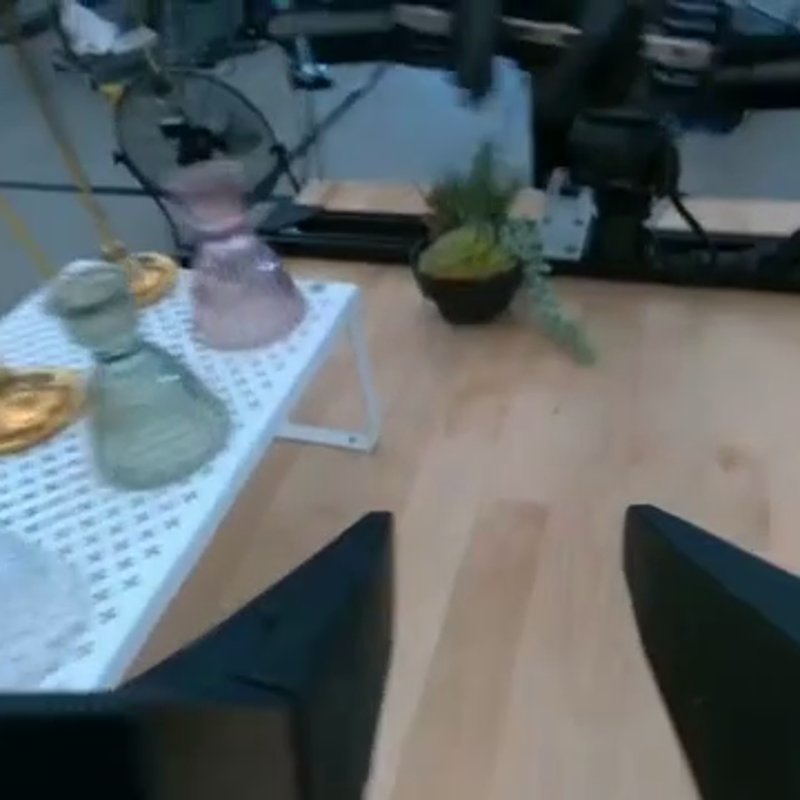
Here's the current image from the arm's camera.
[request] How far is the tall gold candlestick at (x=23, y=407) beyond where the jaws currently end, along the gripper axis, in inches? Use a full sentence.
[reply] Projected onto the approach axis, the distance from the fingertips to the tall gold candlestick at (x=23, y=407) comes to 10 inches.
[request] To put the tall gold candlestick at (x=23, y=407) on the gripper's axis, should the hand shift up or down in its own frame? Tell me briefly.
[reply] Move down.
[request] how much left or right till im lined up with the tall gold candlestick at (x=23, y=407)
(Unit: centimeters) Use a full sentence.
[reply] Measured left/right from the fingertips, the tall gold candlestick at (x=23, y=407) sits 22 centimeters to the left.
